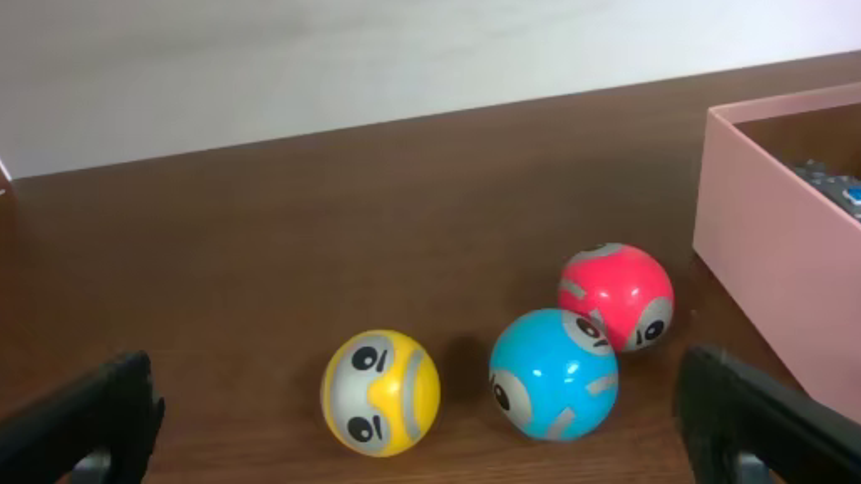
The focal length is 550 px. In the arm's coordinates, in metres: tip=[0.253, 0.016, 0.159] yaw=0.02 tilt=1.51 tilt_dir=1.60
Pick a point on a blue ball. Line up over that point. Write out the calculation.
Blue ball: at (551, 375)
Spot straight below the gripper: below the picture
Offset right in the picture ≈ 0.038 m
Offset up in the picture ≈ 0.095 m
Picture right, in the arm's axes = (cos(yaw), sin(yaw)) = (cos(0.02), sin(0.02)) = (1.000, 0.020)
Picture up, in the arm's axes = (-sin(yaw), cos(yaw)) = (-0.020, 1.000)
Move = offset right · picture right + offset up · picture up = 0.038 · (1.000, 0.020) + 0.095 · (-0.020, 1.000) = (0.036, 0.096) m
Target = tip + move = (0.253, 0.016) + (0.036, 0.096) = (0.289, 0.112) m
Distance to move = √(0.036² + 0.096²) = 0.103 m
Already lined up (within 0.02 m)? 0.103 ≥ 0.02, so no
